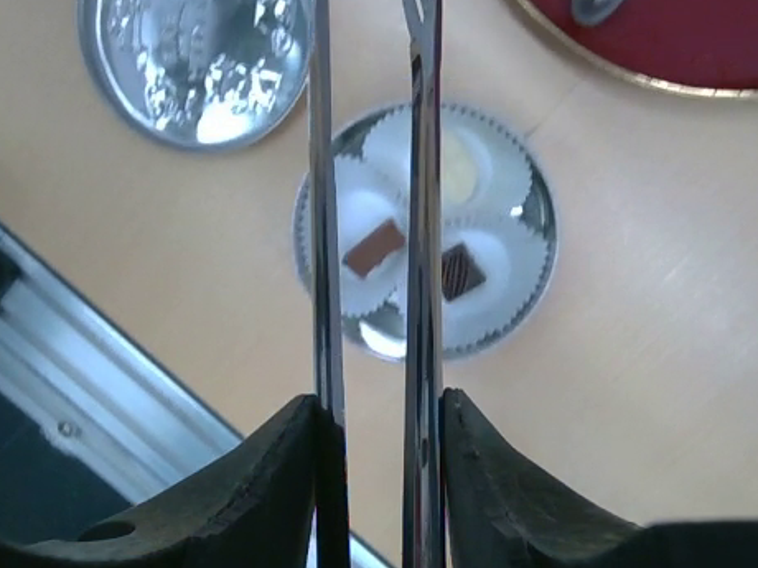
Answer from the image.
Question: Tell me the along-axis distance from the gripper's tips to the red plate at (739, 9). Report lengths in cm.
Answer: around 26.6 centimeters

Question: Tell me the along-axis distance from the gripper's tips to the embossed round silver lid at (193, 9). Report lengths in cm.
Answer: around 29.2 centimeters

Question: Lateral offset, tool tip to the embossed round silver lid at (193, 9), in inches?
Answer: 4.4 inches left

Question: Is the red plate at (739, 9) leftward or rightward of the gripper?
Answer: right

